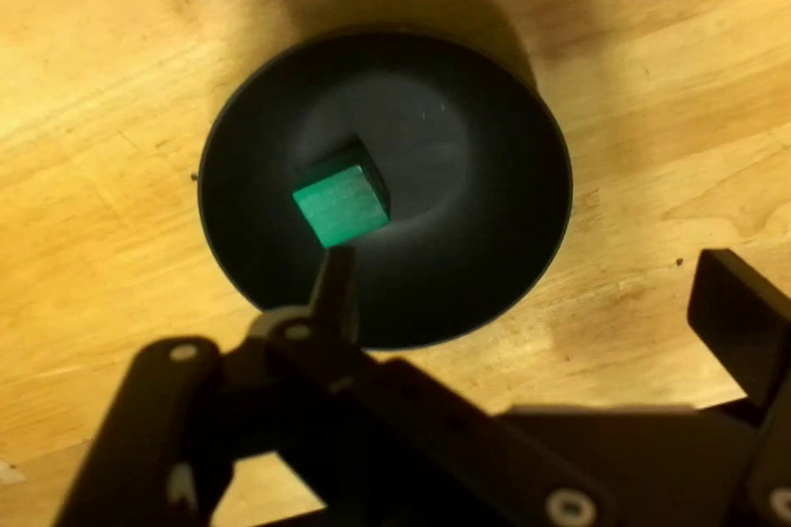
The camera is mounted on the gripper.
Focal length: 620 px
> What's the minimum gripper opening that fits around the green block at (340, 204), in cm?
4.2 cm
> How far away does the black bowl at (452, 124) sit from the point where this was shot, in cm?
34.1 cm
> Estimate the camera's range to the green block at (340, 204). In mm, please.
342 mm
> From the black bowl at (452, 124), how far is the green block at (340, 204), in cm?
7.6 cm
